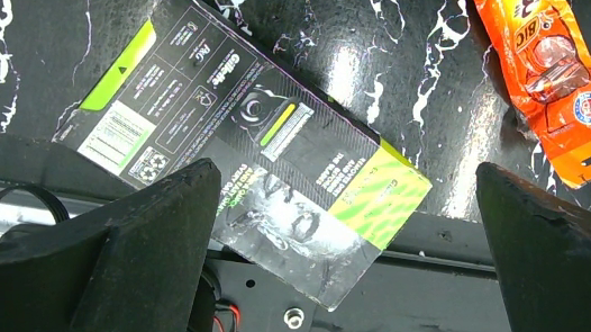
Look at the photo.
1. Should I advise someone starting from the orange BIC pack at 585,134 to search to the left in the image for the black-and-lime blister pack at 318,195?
Yes
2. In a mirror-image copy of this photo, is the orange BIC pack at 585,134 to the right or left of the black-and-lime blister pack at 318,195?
Left
